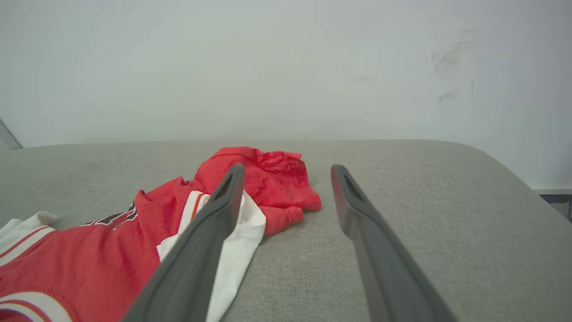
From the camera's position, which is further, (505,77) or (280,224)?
(505,77)

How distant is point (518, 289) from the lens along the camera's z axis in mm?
177

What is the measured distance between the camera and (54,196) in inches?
12.03

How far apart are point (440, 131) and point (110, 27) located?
34.58 inches

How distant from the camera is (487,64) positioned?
48.3cm

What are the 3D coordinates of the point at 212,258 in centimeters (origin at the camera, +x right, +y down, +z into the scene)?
(-2.3, 3.2, 7.0)

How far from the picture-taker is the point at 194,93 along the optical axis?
22.80 inches

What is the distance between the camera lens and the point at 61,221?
263 millimetres

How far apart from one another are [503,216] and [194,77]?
2.114ft

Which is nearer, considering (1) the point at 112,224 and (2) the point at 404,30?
(1) the point at 112,224

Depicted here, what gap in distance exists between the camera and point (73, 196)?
302mm

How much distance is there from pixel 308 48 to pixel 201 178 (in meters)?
0.399

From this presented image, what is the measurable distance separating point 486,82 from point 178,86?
76.8 cm

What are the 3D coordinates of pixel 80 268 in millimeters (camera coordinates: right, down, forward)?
(-183, 99, 185)

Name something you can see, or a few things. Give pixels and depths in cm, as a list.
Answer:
- pale wall (286, 67): 52.6 cm

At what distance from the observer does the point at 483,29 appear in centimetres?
44.7

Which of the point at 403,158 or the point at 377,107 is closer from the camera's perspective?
the point at 403,158

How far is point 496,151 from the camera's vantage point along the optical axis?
0.594m
